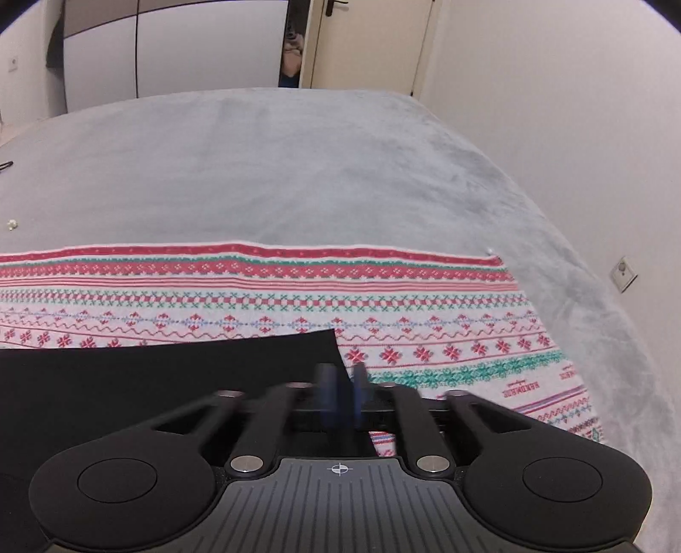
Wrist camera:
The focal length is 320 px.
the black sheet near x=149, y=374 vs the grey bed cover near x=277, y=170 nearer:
black sheet
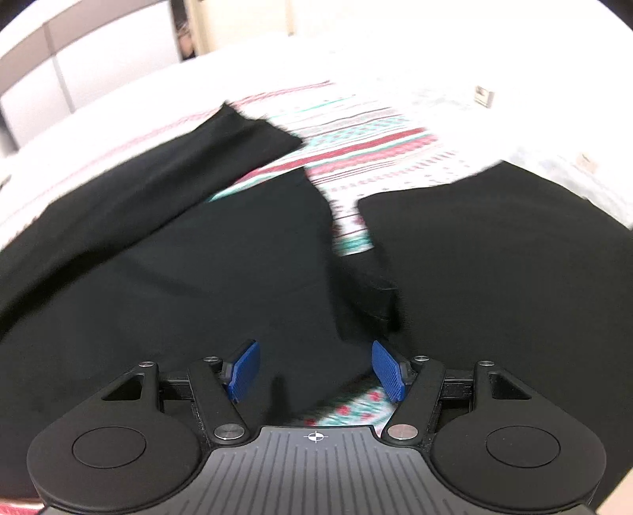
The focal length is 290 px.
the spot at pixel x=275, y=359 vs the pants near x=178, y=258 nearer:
spot at pixel x=275, y=359
